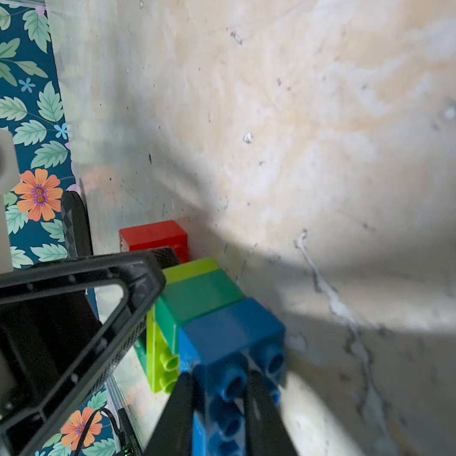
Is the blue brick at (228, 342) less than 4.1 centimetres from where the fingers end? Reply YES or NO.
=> YES.
